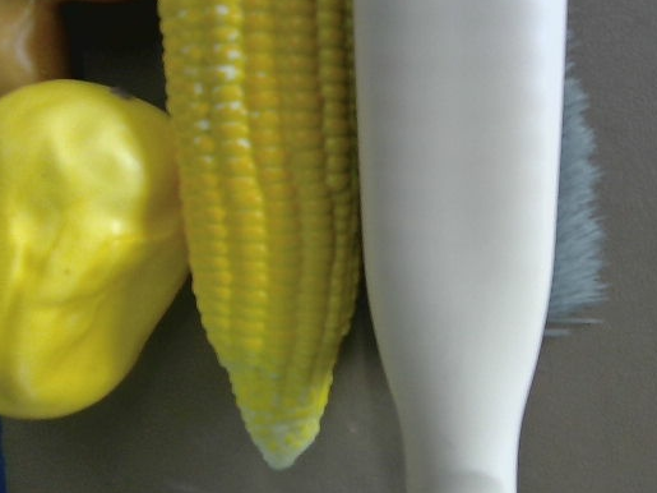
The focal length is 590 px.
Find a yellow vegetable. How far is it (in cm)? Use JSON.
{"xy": [87, 245], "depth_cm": 11.9}
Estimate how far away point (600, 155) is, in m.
0.159
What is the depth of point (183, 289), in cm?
18.5
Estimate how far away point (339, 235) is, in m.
0.119
